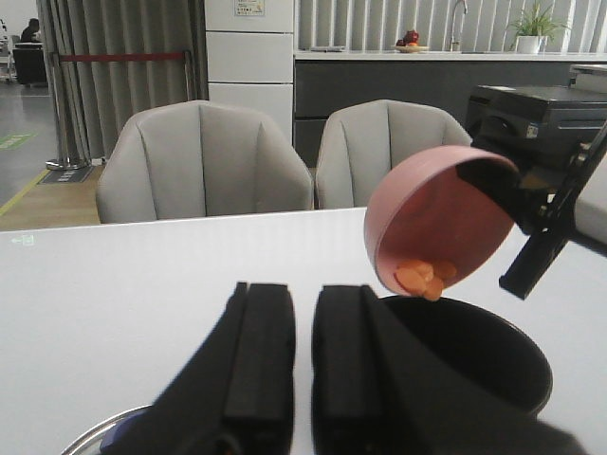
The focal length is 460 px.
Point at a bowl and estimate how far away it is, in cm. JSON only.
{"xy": [427, 215], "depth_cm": 38.7}
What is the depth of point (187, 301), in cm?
61.3
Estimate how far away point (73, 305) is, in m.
0.60
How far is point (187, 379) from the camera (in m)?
0.08
